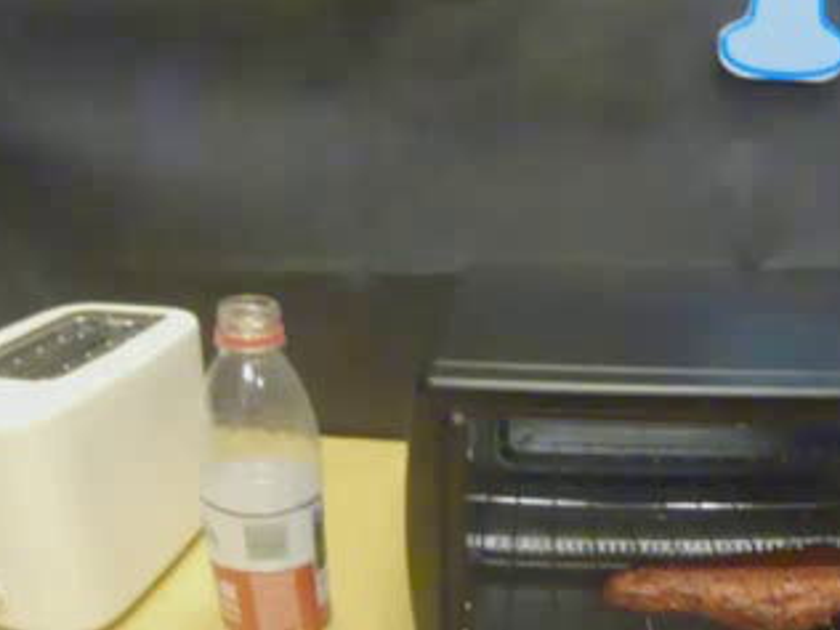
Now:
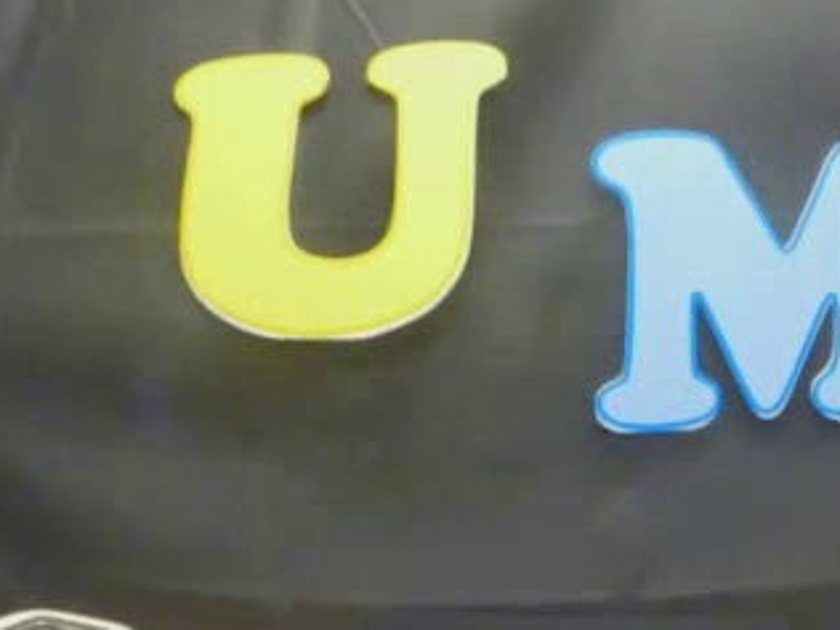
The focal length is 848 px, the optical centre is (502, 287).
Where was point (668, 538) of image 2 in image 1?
[790, 206]
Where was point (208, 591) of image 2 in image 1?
[273, 268]
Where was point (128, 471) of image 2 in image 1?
[181, 137]
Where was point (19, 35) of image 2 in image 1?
out of view
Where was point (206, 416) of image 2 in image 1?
[275, 65]
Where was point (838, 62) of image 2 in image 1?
out of view
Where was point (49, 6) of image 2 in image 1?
out of view
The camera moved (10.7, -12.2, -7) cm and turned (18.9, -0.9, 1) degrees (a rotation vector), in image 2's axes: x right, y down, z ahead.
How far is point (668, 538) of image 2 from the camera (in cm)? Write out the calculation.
Same point in image 1: (790, 206)
Lens distortion: too large to triangulate
Estimated depth ≈ 76.8 cm
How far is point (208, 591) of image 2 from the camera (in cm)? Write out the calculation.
Same point in image 1: (273, 268)
Lens distortion: too large to triangulate
Estimated depth ≈ 78.1 cm
